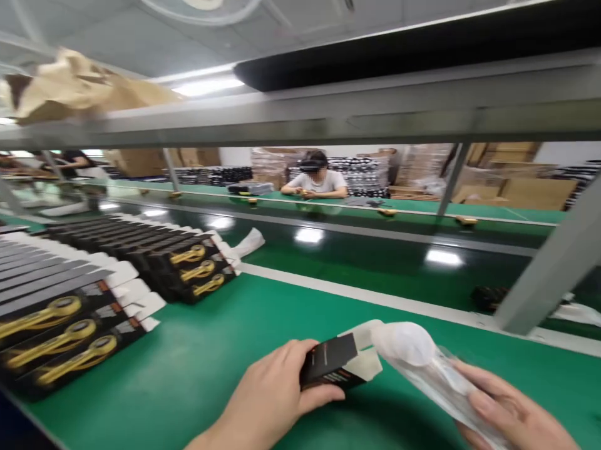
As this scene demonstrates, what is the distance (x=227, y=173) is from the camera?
5734 mm

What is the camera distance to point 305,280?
1.564ft

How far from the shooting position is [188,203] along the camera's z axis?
1715 millimetres

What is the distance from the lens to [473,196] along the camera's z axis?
2916 millimetres

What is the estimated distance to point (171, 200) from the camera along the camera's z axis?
161.2 centimetres

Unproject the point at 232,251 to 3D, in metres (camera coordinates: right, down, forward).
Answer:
(-0.182, 0.096, 0.561)

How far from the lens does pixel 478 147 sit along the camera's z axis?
3.187 m

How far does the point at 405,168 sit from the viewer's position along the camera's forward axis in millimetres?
4397

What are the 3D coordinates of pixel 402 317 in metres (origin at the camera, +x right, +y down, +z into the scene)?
(0.201, 0.243, 0.378)

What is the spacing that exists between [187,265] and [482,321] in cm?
58.6

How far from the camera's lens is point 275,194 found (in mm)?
1629

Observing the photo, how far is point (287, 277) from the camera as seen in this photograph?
49.7 centimetres

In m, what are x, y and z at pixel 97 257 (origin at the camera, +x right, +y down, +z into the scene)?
(-0.396, 0.085, 0.427)
